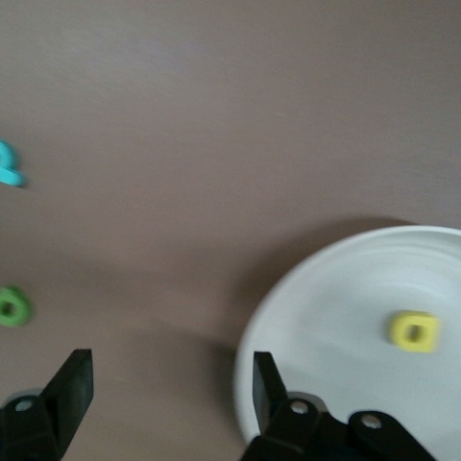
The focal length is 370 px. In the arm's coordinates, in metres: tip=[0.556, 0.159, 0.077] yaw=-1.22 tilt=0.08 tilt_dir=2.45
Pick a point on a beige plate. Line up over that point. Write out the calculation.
Beige plate: pixel (342, 279)
Going straight down, the gripper lands at: (190, 302)
Offset right in the picture ≈ 0.096 m
Offset up in the picture ≈ 0.018 m
Picture right, in the arm's axes = (cos(yaw), sin(yaw)) = (cos(-1.22), sin(-1.22)) = (0.344, -0.939)
Picture up, in the arm's axes = (-sin(yaw), cos(yaw)) = (0.939, 0.344)
Move = offset right × picture right + offset up × picture up = 0.096 × (0.344, -0.939) + 0.018 × (0.939, 0.344) = (0.050, -0.084) m
Goal = tip + move = (0.556, 0.159) + (0.050, -0.084) = (0.606, 0.075) m
Distance to move = √(0.050² + (-0.084)²) = 0.098 m
Lined up before the move (within 0.02 m)? 0.098 ≥ 0.02, so no
